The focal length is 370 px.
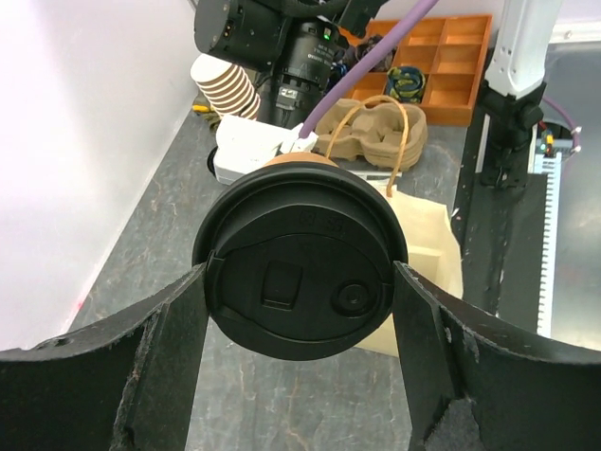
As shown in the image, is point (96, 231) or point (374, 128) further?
point (96, 231)

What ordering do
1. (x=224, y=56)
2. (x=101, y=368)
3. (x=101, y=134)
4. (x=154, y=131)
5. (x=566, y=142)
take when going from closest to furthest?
(x=101, y=368), (x=224, y=56), (x=566, y=142), (x=101, y=134), (x=154, y=131)

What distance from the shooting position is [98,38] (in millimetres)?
770

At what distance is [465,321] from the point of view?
87 millimetres

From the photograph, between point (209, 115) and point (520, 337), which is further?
point (209, 115)

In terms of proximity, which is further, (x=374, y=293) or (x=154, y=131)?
(x=154, y=131)

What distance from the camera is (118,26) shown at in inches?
31.66

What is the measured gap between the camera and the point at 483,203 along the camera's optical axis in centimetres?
62.1

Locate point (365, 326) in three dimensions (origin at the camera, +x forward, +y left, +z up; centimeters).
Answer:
(14.7, -2.6, -4.0)

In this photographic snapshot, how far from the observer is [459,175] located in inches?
26.10

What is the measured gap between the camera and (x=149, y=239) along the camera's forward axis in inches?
32.67

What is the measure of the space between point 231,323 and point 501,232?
56.5cm

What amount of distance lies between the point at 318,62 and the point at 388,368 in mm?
438

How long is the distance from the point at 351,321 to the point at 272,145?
15.5 centimetres

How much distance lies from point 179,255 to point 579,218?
28.42 inches

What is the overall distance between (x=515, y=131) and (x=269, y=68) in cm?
47.4

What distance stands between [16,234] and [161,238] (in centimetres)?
25.7

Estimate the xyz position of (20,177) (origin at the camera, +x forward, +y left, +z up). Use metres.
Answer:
(0.678, 0.511, 0.087)

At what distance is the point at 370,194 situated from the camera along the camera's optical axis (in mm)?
139

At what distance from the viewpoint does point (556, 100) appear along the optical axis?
66.9 cm

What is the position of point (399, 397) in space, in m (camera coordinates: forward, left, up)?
(0.526, -0.142, -0.247)

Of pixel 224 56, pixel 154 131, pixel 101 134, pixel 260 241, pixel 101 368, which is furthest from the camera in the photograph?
pixel 154 131

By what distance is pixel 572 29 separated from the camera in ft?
2.363
